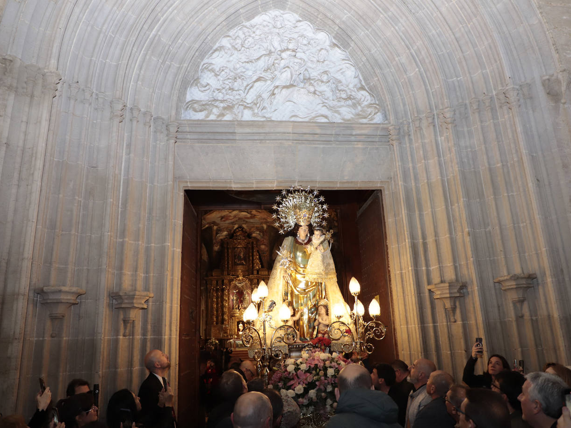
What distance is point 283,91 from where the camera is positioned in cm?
791

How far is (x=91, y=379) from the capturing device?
5368 mm

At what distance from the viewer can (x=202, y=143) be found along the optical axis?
7.44m

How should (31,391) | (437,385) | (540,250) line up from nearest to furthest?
1. (437,385)
2. (31,391)
3. (540,250)

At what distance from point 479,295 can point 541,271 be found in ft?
2.69

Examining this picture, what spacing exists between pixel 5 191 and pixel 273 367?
4136 mm

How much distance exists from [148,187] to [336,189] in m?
2.90

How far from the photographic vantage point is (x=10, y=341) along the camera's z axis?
4683 millimetres

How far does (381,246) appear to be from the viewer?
26.5 ft

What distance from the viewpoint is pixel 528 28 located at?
6.54 m

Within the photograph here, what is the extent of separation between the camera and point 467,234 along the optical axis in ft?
21.0

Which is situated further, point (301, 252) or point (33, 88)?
point (301, 252)

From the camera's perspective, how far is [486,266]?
6.27 m

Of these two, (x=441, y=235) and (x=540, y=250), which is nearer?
(x=540, y=250)

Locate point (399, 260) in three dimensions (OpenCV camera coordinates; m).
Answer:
(1.76, 0.72, 7.21)

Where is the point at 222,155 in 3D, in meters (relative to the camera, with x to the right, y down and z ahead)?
(-0.99, -0.92, 7.42)

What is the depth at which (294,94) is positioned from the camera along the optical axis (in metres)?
7.92

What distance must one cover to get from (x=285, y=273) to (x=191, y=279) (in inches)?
64.5

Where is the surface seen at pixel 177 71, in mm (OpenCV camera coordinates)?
(-1709, -2255, 7472)

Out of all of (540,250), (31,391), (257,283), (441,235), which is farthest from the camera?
(257,283)

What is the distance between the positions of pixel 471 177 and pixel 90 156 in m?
5.20

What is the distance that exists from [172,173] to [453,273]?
14.1 feet

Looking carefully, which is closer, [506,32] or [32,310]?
[32,310]
